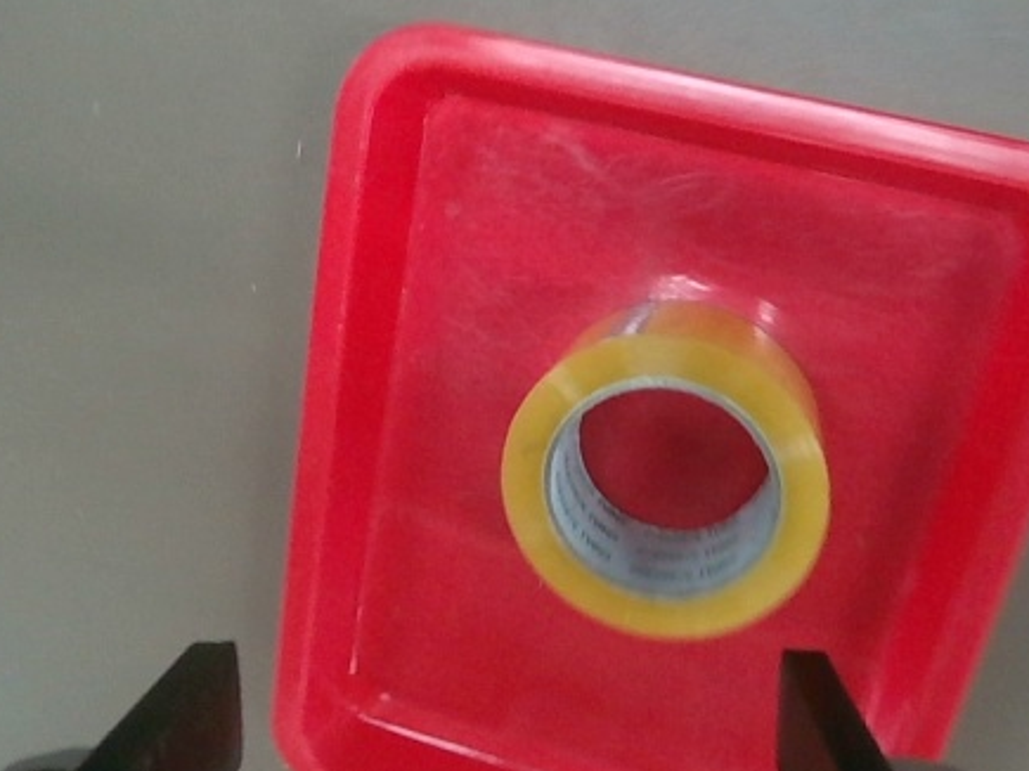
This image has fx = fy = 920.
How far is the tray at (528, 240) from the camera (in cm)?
33.3
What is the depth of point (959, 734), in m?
0.368
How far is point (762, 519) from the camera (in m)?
0.324
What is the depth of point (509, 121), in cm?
33.8
